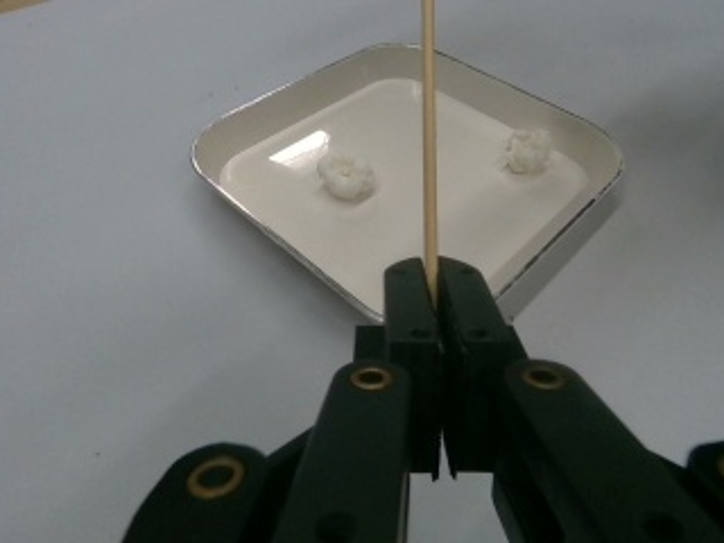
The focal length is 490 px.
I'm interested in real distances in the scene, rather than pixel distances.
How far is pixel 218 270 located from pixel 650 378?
0.163 meters

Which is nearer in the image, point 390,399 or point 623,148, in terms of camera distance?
point 390,399

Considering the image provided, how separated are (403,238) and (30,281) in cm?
14.6

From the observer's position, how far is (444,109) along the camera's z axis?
10.31 inches

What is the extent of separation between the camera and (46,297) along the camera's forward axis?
186 millimetres

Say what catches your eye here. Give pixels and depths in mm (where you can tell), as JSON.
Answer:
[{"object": "skewer", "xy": [426, 136]}, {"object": "tray", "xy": [238, 125], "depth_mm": 231}]

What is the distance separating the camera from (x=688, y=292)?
188 millimetres

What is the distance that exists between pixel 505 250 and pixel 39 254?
0.616 ft

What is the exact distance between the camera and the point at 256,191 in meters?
0.220

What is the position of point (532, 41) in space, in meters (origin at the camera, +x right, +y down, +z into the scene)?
(0.113, -0.151, 0.318)

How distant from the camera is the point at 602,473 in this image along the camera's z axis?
0.167 feet

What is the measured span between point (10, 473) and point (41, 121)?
0.614ft

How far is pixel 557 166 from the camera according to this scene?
23.2cm

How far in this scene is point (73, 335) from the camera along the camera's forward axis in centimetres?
17.6

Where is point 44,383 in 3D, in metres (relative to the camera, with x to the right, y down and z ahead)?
(-0.105, 0.037, 0.164)

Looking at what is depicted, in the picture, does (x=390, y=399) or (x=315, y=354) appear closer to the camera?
(x=390, y=399)

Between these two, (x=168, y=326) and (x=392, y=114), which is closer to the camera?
(x=168, y=326)

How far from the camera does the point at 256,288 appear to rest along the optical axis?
0.189 meters
